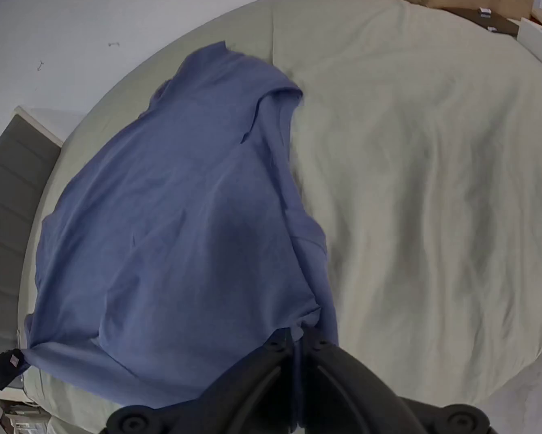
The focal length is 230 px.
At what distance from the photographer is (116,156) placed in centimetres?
30.2

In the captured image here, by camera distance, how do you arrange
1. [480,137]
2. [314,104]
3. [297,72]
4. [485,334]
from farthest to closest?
[297,72], [314,104], [480,137], [485,334]

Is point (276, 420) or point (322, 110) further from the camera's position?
point (322, 110)

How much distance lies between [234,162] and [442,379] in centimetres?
24.4

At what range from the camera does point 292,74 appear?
278 millimetres

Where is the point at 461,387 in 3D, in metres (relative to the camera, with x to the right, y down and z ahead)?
(0.132, 0.118, 0.091)

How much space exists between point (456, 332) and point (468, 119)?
0.21m

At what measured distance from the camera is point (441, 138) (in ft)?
0.55

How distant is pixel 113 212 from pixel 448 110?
0.43m

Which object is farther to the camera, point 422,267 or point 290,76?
point 290,76

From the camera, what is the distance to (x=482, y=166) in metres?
0.14

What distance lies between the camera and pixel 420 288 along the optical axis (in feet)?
0.43

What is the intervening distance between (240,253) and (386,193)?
0.12 m

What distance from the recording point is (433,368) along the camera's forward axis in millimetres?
105

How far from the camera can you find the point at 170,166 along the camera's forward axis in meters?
0.25

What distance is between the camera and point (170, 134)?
0.28m

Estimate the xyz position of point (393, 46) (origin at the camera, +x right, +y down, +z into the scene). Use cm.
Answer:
(17.3, -26.0, 25.1)

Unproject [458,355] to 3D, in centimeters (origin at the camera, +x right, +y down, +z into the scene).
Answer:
(12.8, 9.4, 10.2)

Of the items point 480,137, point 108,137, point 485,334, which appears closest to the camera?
point 485,334

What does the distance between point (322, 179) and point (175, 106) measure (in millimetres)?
248

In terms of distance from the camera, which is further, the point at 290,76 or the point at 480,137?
the point at 290,76

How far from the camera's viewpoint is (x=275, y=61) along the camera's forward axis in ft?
1.02

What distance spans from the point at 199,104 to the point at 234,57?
103 mm
